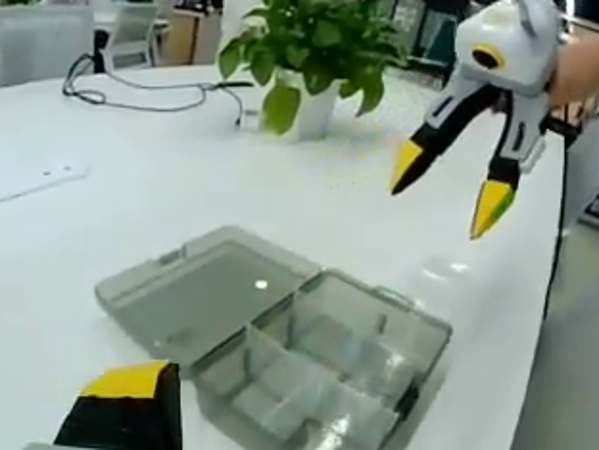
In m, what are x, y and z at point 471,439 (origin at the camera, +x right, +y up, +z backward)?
(0.113, -0.159, -0.244)

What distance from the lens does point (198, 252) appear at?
364 mm

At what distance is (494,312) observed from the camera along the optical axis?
378 mm

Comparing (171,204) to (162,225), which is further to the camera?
(171,204)

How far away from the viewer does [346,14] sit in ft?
2.104

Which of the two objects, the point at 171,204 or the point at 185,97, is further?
the point at 185,97

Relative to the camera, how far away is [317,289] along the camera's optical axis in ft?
1.101

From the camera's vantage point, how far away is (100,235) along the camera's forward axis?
39.9 centimetres

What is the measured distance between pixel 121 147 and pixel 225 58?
0.777 ft

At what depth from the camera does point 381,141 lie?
84.9 centimetres

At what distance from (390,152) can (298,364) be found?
0.616 metres

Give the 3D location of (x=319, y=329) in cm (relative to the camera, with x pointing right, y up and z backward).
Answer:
(1.4, -8.8, -33.5)

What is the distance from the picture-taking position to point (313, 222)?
0.499 meters

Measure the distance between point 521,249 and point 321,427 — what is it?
40.5cm

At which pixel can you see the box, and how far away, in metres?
(287, 354), 0.245 metres

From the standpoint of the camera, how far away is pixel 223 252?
14.72 inches

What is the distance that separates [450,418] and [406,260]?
0.216 metres

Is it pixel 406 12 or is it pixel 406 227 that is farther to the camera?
pixel 406 12
